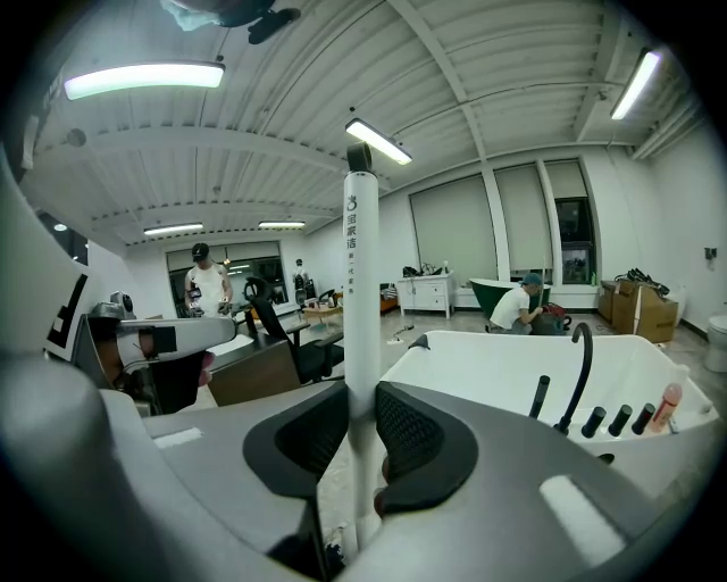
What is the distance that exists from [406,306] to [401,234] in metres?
1.578

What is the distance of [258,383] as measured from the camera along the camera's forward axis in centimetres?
73.0

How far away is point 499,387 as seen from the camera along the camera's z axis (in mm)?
752

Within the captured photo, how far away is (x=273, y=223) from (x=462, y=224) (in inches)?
154.47

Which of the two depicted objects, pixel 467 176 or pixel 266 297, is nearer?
pixel 266 297

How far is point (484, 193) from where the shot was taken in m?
2.406

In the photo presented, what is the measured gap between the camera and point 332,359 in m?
1.189

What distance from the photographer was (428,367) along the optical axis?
948mm

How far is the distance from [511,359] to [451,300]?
231.6 centimetres

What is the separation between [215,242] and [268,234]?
5.070 ft

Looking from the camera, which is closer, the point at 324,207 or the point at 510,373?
the point at 510,373

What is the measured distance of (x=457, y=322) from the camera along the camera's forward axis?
8.310ft

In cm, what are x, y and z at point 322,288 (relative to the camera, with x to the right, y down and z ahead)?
(-142.5, -21.2, 568.5)

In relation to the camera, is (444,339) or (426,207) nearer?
(444,339)

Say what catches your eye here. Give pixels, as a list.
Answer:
- white pole [360, 341]

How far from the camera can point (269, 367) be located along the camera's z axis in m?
0.788

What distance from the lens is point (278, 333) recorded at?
98.1cm

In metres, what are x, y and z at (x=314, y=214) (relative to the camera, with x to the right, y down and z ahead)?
(-1.250, -2.007, 3.950)
